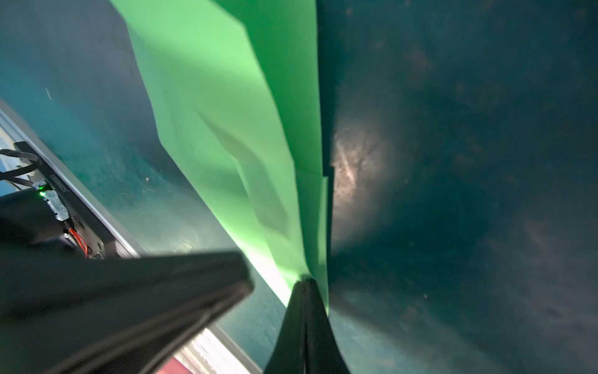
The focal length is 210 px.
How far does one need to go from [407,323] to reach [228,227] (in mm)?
88

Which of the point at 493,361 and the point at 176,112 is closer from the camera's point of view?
the point at 493,361

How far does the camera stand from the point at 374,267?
7.6 centimetres

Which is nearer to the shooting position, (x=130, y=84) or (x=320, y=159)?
(x=320, y=159)

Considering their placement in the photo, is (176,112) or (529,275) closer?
(529,275)

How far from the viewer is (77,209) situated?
0.744 ft

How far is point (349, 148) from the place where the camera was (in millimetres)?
66

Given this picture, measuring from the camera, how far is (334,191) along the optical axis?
0.240 ft

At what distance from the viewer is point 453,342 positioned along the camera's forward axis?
0.234 feet

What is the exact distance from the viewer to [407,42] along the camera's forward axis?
50 millimetres

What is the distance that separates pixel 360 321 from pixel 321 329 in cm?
3.1

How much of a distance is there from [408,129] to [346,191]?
0.026 meters

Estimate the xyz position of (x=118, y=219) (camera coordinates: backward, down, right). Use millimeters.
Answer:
(-194, 39, -169)

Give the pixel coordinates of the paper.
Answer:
[233, 113]

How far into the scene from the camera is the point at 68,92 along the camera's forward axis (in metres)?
0.153

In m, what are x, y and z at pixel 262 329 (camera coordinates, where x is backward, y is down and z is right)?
(-0.132, 0.092, -0.024)

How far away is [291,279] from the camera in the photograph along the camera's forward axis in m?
0.098

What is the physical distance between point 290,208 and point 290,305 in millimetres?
33
